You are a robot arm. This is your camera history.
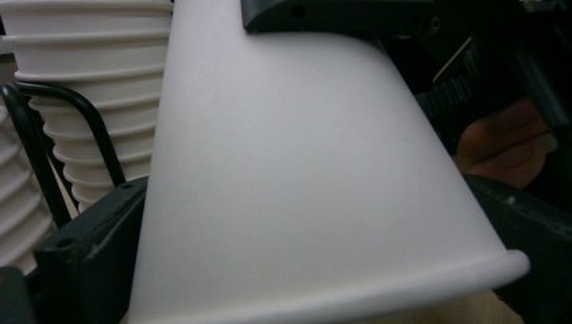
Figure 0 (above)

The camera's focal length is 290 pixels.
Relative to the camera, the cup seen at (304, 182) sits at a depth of 0.050 m.
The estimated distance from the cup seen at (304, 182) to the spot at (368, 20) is 0.042 m.
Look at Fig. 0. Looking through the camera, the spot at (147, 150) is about 0.167 m away.
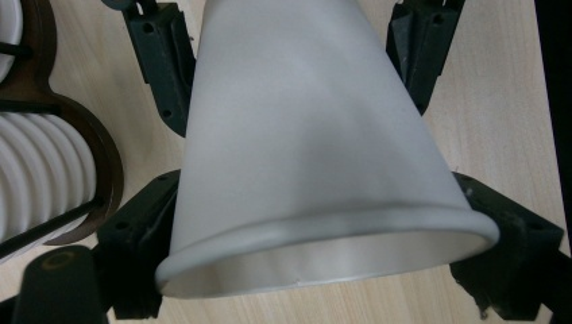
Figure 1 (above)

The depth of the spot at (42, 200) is 0.151 m.
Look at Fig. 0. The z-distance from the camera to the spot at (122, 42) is 0.142 m.
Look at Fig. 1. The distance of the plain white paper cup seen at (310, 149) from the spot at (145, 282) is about 0.047 m.
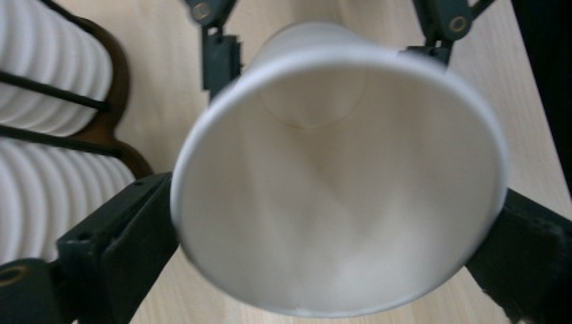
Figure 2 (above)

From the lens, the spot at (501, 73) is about 0.190 m away.
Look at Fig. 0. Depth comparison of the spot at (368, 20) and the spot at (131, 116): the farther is the spot at (131, 116).
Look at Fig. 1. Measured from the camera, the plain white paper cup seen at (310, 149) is 0.052 m away.
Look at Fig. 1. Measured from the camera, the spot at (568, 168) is 0.188 m away.
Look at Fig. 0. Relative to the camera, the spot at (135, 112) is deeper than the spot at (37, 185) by 0.024 m.
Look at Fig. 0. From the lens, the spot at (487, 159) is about 0.113 m away.
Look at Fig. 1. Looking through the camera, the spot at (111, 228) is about 0.062 m away.
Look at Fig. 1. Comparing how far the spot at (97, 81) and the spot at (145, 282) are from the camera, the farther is the spot at (97, 81).
